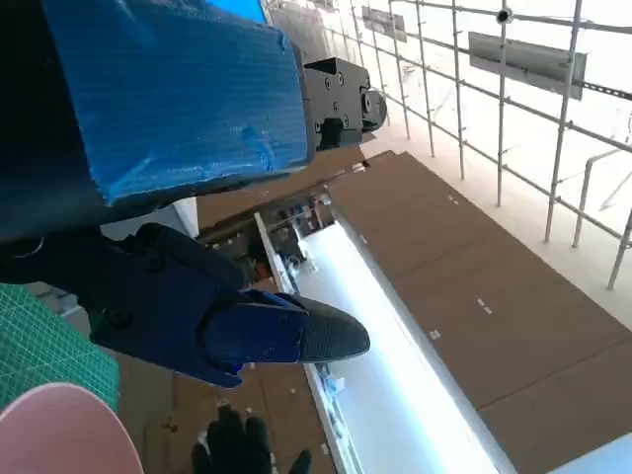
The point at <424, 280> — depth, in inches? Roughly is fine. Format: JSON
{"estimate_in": 101}
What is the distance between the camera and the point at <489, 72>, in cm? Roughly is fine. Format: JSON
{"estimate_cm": 323}
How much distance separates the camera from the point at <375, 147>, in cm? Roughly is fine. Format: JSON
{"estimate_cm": 477}
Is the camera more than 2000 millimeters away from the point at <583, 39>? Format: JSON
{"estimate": true}
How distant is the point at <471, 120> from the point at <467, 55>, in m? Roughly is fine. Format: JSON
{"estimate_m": 0.61}
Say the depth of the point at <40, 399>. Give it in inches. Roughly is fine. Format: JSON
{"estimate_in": 12}
